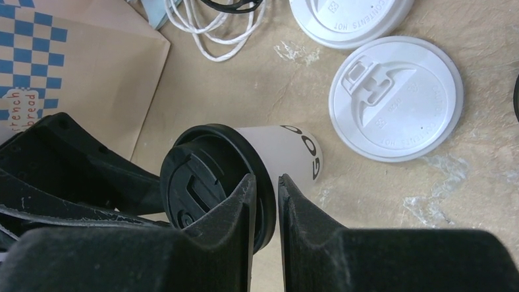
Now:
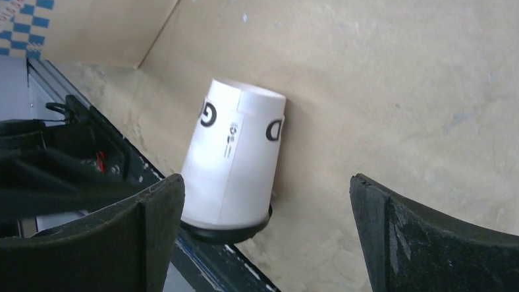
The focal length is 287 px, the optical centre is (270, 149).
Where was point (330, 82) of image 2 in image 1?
hidden
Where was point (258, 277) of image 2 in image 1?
out of view
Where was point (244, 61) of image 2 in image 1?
hidden
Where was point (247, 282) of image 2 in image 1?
out of view
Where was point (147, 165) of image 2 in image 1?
hidden
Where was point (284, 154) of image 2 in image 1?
hidden
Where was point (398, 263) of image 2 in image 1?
on the gripper
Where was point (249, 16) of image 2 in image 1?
hidden
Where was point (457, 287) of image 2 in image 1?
on the gripper
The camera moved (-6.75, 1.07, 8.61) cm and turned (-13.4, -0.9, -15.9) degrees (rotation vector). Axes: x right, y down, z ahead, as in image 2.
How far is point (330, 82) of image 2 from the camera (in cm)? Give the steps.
Match in image 1: hidden, so can't triangulate
Depth: about 22.2 cm
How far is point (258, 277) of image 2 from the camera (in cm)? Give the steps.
Match in image 1: out of view, so can't triangulate
Depth: about 31.9 cm
